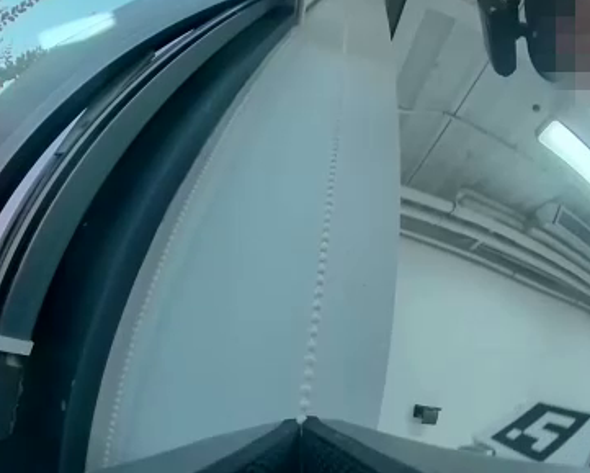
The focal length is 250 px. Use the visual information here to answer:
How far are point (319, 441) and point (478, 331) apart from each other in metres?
2.312

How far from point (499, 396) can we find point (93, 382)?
249.9 centimetres

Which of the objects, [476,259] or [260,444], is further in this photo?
[476,259]

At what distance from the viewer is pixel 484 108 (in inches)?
52.75

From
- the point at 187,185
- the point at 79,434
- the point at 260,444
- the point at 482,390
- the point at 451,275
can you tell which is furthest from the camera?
the point at 451,275

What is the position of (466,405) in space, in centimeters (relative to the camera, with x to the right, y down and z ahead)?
(133.2, 118.8, 134.5)

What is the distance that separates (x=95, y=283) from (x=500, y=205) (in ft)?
8.318

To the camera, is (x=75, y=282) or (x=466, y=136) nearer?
(x=75, y=282)

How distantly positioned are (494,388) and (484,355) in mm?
292

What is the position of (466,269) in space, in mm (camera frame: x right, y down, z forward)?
(1551, 224, 1976)

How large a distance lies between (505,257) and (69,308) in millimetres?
2806

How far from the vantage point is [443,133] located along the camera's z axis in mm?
1586

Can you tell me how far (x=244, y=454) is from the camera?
2.38 inches

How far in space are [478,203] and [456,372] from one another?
1323mm

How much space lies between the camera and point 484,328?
1700 mm

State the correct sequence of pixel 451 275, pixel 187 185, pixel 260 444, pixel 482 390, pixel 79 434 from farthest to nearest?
1. pixel 451 275
2. pixel 482 390
3. pixel 187 185
4. pixel 79 434
5. pixel 260 444

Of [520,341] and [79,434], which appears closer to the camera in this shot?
[79,434]

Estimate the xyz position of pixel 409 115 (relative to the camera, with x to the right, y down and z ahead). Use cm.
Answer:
(74.2, -83.2, 156.7)

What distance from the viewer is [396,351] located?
153.5cm

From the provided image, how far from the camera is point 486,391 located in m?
1.404

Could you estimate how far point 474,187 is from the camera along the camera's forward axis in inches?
71.34

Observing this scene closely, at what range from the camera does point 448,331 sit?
165.4 centimetres

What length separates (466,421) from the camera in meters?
1.273
